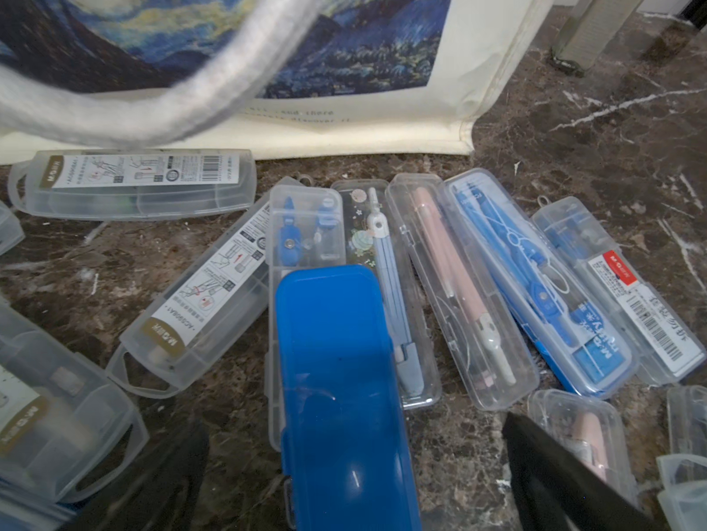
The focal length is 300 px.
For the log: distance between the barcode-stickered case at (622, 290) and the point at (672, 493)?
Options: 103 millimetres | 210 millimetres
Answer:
103 millimetres
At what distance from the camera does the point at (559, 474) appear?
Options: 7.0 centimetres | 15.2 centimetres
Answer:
7.0 centimetres
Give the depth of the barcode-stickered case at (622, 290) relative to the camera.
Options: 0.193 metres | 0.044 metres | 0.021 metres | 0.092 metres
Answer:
0.193 metres
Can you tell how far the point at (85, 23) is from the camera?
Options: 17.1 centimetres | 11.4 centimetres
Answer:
11.4 centimetres
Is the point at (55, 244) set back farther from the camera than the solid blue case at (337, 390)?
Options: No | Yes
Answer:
Yes
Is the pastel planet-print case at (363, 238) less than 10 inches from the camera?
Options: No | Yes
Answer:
Yes
